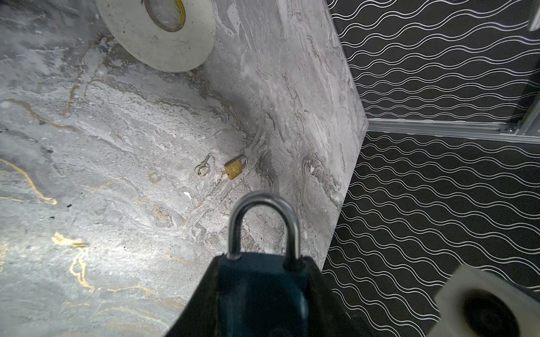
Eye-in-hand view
how far is the small brass padlock located at 234,170 off the gripper centerline, left or right, in cm? Roughly is fine. Answer: 5 left
After going 10 centimeters forward, am I still short of the small brass padlock located at 234,170? Answer: yes
Distance of the blue padlock located at 263,291 from the lens, in cm? Roughly is fine. Number only. Answer: 7
